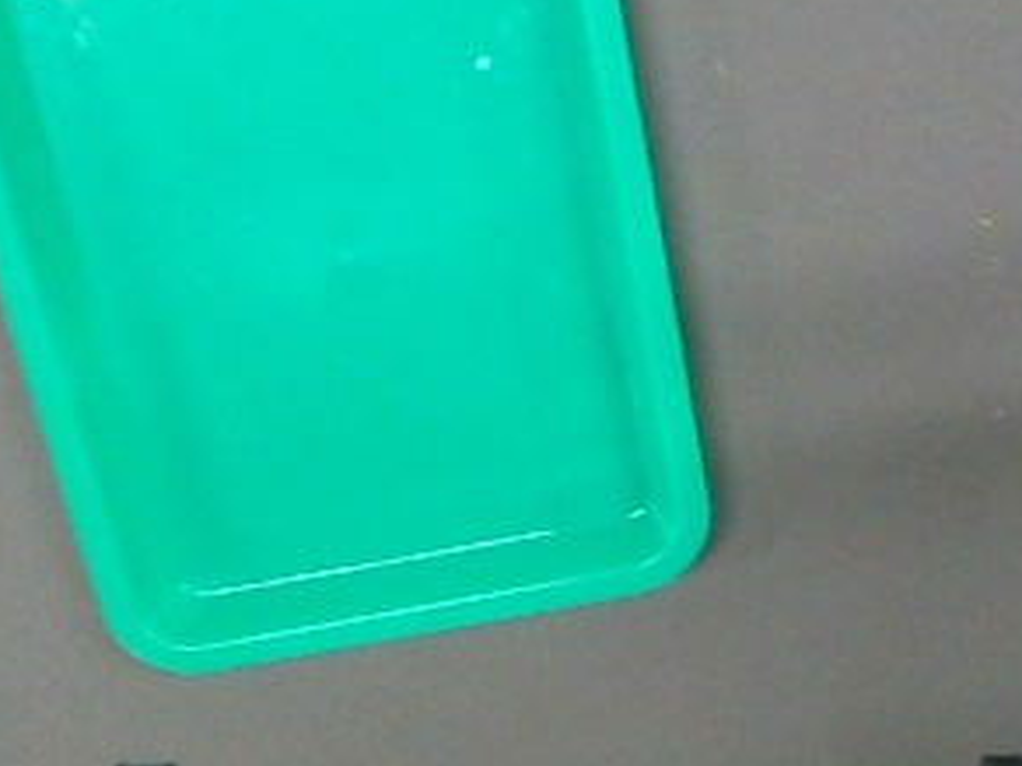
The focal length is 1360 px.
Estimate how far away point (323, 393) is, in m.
0.588
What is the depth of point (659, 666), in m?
0.633
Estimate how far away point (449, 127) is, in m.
0.561
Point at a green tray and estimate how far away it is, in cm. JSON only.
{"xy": [292, 96], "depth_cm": 55.5}
